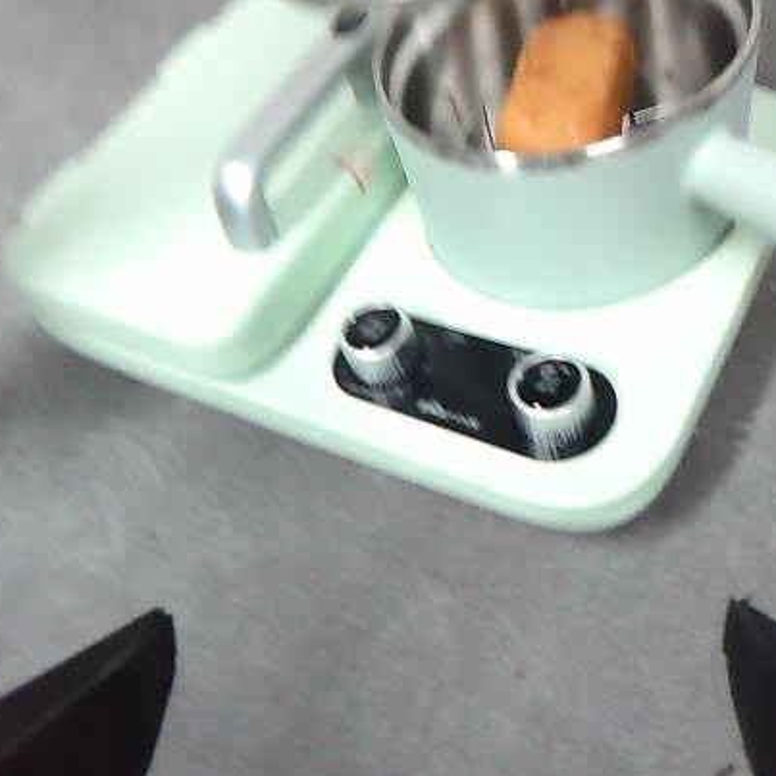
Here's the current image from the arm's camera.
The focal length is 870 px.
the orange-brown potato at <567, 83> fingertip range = 29cm
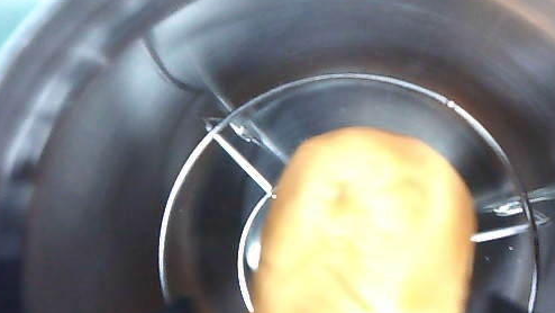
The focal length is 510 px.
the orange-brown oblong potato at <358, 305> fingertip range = 2cm
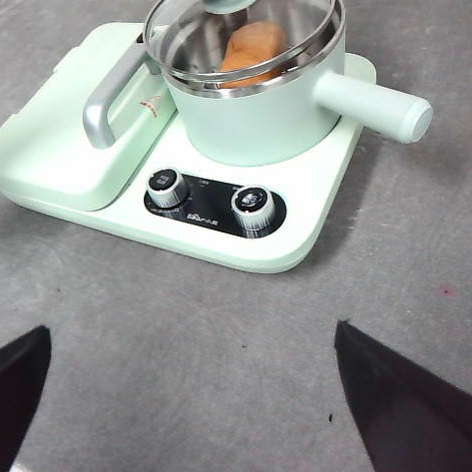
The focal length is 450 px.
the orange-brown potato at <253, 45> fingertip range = 32cm
